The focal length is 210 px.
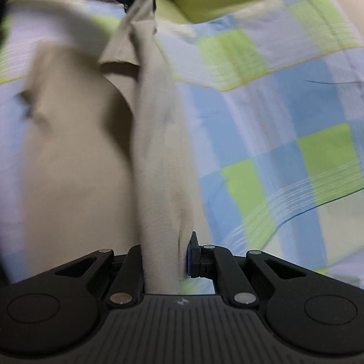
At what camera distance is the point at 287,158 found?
0.508 m

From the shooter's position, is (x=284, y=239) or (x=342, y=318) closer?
(x=342, y=318)

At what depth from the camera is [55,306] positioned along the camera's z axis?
4.7 centimetres

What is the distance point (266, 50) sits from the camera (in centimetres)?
45.7

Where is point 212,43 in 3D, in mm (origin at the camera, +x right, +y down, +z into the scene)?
(85, -395, 522)

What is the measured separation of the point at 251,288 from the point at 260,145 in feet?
1.717

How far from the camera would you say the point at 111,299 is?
0.180 ft

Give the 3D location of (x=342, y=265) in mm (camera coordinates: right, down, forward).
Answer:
(434, 221, 433)

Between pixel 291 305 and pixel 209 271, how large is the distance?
4.9cm

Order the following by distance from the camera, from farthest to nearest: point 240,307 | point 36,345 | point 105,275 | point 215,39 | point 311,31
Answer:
point 215,39 > point 311,31 > point 105,275 > point 240,307 > point 36,345

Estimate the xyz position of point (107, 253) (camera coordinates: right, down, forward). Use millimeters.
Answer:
(-33, 31, 88)

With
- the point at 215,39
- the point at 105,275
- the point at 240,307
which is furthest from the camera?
the point at 215,39

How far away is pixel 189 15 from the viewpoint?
0.601 metres

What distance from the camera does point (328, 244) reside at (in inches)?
18.28

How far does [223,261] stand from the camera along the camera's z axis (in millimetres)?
83

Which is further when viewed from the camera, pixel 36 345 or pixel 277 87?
pixel 277 87

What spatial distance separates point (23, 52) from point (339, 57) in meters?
0.644

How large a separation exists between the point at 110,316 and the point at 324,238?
59.3 centimetres

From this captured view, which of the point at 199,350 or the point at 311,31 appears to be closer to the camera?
the point at 199,350

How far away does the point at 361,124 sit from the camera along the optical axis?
0.383 meters

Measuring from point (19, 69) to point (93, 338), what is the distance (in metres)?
0.295

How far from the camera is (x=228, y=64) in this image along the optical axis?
0.518 m

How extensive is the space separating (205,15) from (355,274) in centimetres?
92.1
